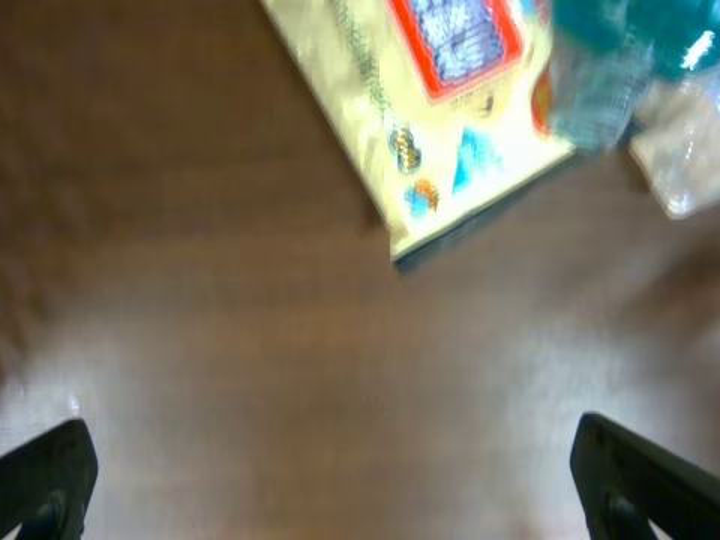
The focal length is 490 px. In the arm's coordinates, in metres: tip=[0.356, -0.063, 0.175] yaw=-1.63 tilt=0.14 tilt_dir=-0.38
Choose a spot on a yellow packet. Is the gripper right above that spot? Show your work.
Yellow packet: at (423, 68)
Going straight down, the gripper lands at: (320, 226)
Error right in the picture ~ 0.045 m
Error up in the picture ~ 0.080 m
Picture right, in the arm's axes = (cos(yaw), sin(yaw)) = (cos(-1.63), sin(-1.63)) = (-0.059, -0.998)
Picture up, in the arm's axes = (-sin(yaw), cos(yaw)) = (0.998, -0.059)
Move = error right * picture right + error up * picture up = 0.045 * (-0.059, -0.998) + 0.080 * (0.998, -0.059) = (0.077, -0.050) m
New position = tip + move = (0.356, -0.063) + (0.077, -0.050) = (0.433, -0.113) m
Length of the move = sqrt(0.077**2 + (-0.050)**2) = 0.092 m
Lined up (within 0.02 m)? 0.092 >= 0.02, so no
